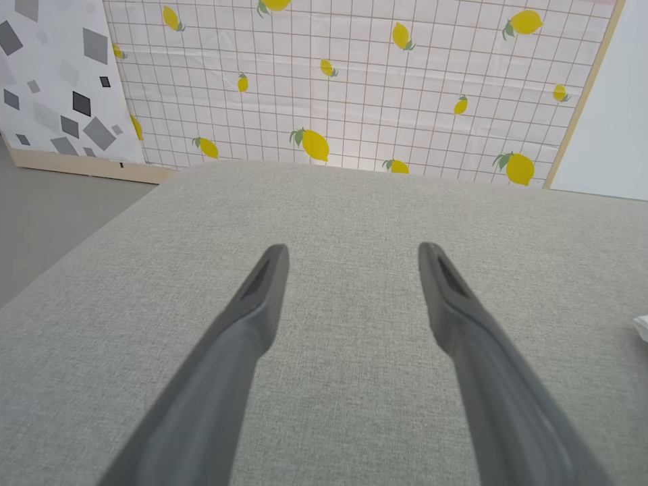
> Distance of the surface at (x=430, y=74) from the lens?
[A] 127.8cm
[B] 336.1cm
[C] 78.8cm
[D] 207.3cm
C
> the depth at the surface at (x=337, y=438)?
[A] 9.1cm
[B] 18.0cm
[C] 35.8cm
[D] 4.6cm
B
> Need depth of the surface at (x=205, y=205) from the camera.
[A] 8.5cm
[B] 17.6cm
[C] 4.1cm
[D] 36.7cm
D
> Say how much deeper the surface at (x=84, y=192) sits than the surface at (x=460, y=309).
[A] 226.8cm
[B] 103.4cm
B
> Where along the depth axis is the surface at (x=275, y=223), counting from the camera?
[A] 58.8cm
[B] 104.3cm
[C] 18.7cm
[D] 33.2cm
D
